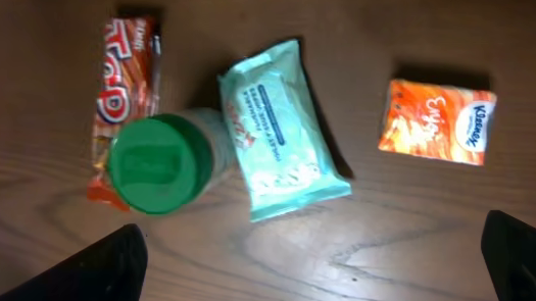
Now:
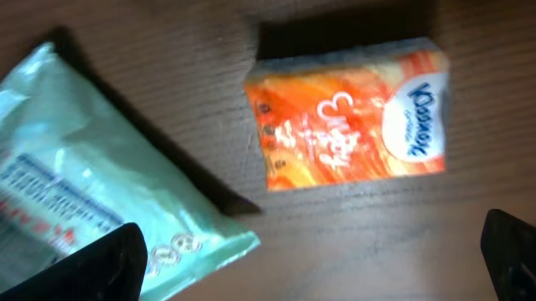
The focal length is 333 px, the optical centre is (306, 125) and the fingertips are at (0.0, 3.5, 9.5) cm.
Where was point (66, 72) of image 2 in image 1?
[298, 55]
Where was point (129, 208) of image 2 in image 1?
[294, 135]
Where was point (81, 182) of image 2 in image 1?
[277, 111]
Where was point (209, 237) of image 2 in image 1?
[327, 172]
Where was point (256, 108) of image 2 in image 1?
[395, 94]
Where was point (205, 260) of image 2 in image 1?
[310, 195]
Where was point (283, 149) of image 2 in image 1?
[400, 120]
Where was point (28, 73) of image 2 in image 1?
[282, 49]
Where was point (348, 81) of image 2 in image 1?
[445, 92]
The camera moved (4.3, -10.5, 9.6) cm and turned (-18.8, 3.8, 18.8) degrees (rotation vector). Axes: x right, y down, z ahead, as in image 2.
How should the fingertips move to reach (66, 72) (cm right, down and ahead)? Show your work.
In image 1: (298, 55)
Lens distortion: small
With the camera's turn undone = (298, 55) rotated by (18.8, -3.8, -18.8) degrees = (229, -60)
Parallax in x = 229 - 66 = 163 px
Pixels from centre = 229 - 306 = -77 px
Depth = (focal length × move right - pixels from centre × move ahead) / parallax = (333 × 4.3 - (-77) × 9.6) / 163 = (1431.9 - (-739.2)) / 163 = 2171.1 / 163 = 13.3 cm
Right of the camera = (x - centre x) × depth / focal length = (66 - 306) × 13.3 / 333 = -9.6 cm
Down from the camera = (y - centre y) × depth / focal length = (72 - 125) × 13.3 / 333 = -2.1 cm
Offset = (right, down, depth) - fingertips = (-9.6, -2.1, 13.3) - (0.0, 3.5, 9.5) = (-9.6, -5.6, 3.8) cm
Between the fingers? no
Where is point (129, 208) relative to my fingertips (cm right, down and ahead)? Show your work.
In image 1: (294, 135)
Lens distortion: small
With the camera's turn undone = (294, 135) rotated by (18.8, -3.8, -18.8) degrees = (257, 32)
Parallax in y = 32 - 208 = -176 px
Pixels from centre = 32 - 125 = -93 px
Depth = (focal length × move down - pixels from centre × move ahead) / parallax = (333 × (-10.5) - (-93) × 9.6) / (-176) = (-3496.5 - (-892.8)) / (-176) = -2603.7 / (-176) = 14.8 cm
Right of the camera ≈ -8.0 cm
Down from the camera ≈ 3.8 cm
Offset = (right, down, depth) - fingertips = (-8.0, 3.8, 14.8) - (0.0, 3.5, 9.5) = (-8.0, 0.3, 5.3) cm
Between the fingers? no
